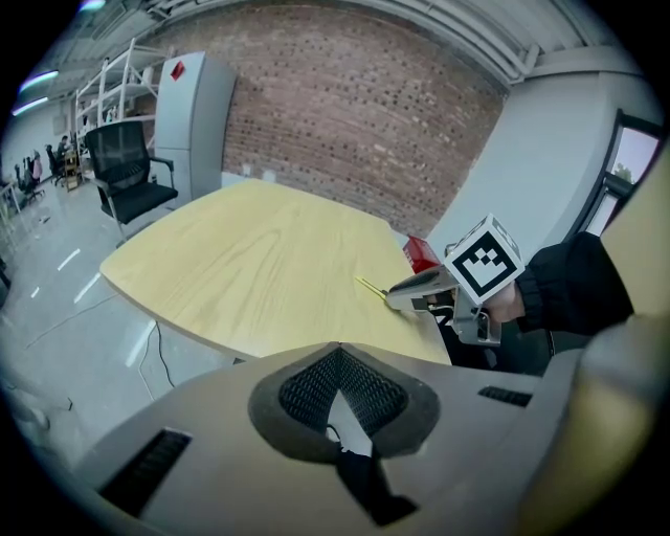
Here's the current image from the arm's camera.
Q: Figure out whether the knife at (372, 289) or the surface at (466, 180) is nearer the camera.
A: the knife at (372, 289)
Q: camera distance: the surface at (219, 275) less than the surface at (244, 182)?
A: yes
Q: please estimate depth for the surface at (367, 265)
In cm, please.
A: 33.2 cm
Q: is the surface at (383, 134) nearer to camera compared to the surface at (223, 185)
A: yes
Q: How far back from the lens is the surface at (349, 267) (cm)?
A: 30.4 cm
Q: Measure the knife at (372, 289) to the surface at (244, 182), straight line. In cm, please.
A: 55.2 cm
